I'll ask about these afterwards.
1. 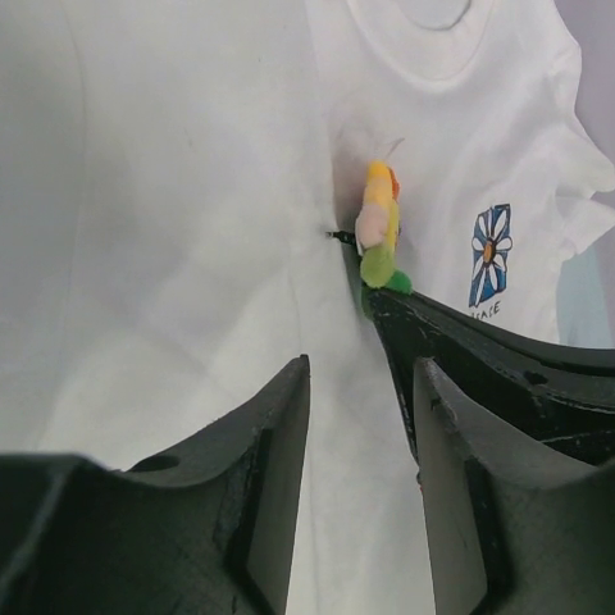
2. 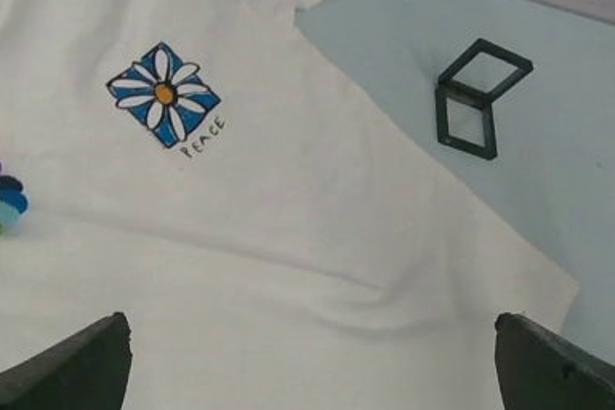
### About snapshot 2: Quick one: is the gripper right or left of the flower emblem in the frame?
right

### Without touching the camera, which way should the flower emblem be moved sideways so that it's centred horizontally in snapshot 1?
left

